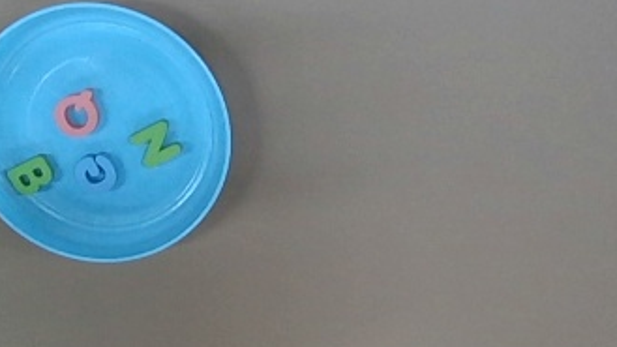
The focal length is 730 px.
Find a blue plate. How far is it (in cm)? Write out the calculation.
Position in the image: (98, 134)
Opposite edges: (95, 4), (95, 261)
Apparent size = 261 - 4 = 257 px
Physical size ~ 19.6 cm
Distance from the camera = focal length * physical size / apparent size = 730 * 19.6 / 257 = 55.7 cm
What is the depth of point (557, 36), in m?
0.550
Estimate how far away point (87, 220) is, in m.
0.573
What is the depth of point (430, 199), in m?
0.584
